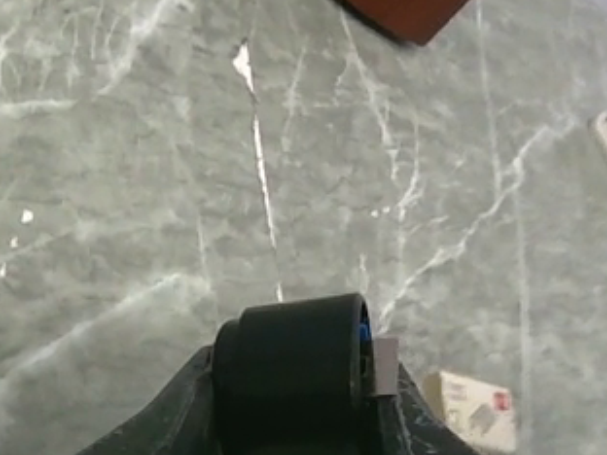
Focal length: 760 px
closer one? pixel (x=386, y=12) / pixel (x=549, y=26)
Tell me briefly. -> In the comparison between pixel (x=386, y=12) and pixel (x=549, y=26), the closer to the camera is pixel (x=386, y=12).
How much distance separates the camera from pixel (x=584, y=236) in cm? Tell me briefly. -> The depth of pixel (x=584, y=236) is 53.3 cm.
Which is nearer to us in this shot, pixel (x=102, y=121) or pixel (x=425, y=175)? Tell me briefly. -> Between pixel (x=102, y=121) and pixel (x=425, y=175), the one closer to the camera is pixel (x=102, y=121).
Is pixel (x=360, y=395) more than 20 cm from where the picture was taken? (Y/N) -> N
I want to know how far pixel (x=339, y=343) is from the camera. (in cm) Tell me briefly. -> The estimated depth of pixel (x=339, y=343) from the camera is 12.7 cm.
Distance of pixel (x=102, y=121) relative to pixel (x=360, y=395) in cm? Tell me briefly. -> Between pixel (x=360, y=395) and pixel (x=102, y=121), the distance is 17.8 cm.
